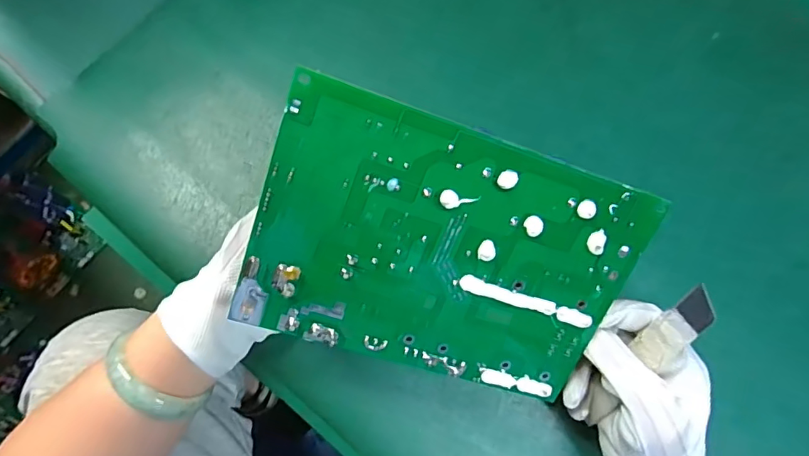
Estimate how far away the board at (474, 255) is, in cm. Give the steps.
Endpoints: (265, 175), (620, 294)
Physical size ≈ 19.7 cm
Size in pixels = √((620 − 265)² + (294 − 175)²) = 374 px
Focal length ≈ 500 px
Distance from the camera = focal length × physical size ÷ size in pixels = 500 × 19.7 ÷ 374 = 26.3 cm
